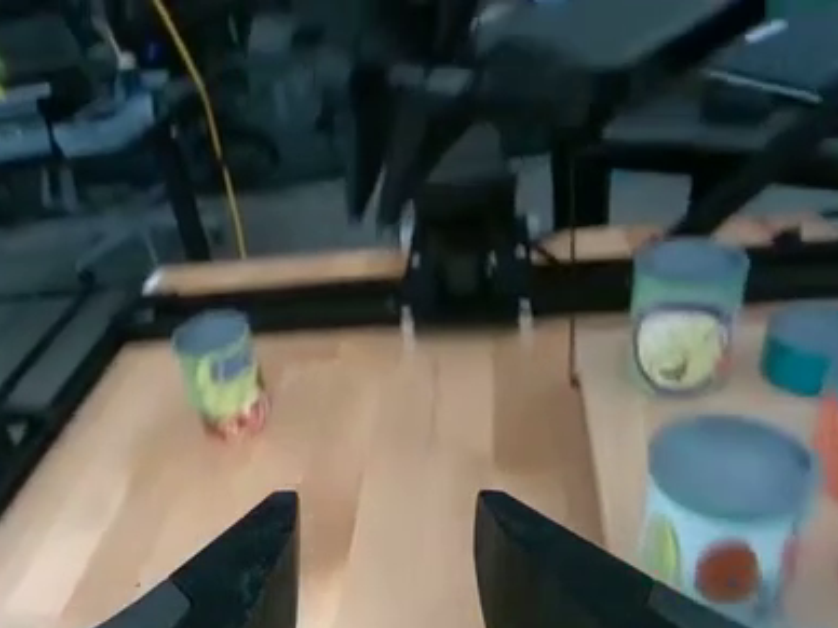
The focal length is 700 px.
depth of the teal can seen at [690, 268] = 425 mm
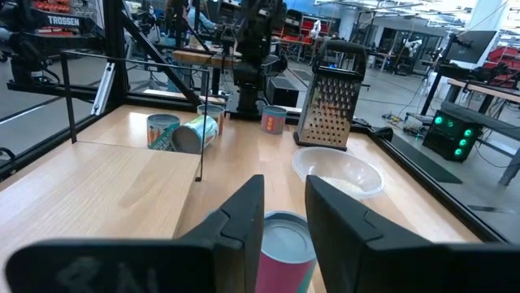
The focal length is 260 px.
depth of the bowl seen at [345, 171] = 507 mm
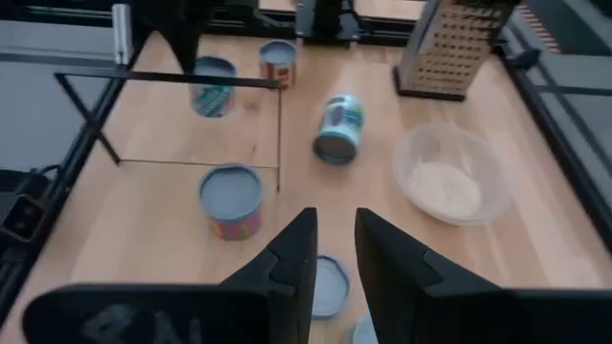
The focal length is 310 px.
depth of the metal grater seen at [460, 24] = 452 mm
